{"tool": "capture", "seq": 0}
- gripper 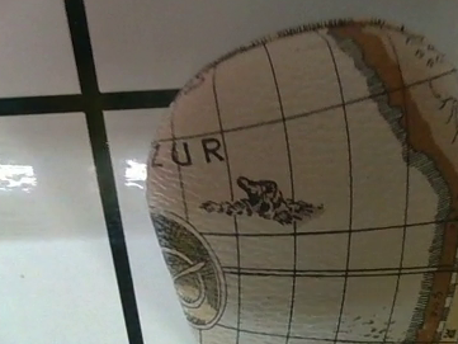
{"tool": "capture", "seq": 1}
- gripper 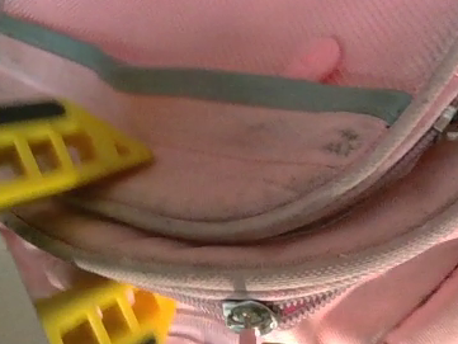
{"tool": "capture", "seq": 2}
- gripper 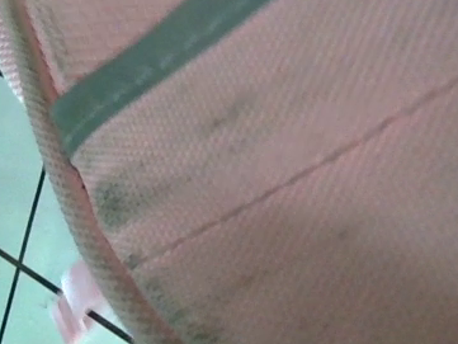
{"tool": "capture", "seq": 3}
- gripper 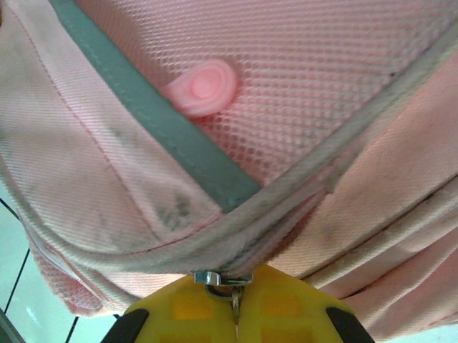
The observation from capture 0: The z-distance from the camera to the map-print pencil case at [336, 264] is 8.2 cm.
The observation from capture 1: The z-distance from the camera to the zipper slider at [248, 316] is 11.5 cm.
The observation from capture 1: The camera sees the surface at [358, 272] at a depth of 11.0 cm.
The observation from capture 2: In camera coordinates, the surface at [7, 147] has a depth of 29.7 cm.
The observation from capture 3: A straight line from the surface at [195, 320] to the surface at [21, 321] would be 33.7 cm long.
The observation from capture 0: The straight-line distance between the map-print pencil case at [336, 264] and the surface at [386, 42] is 3.6 cm.
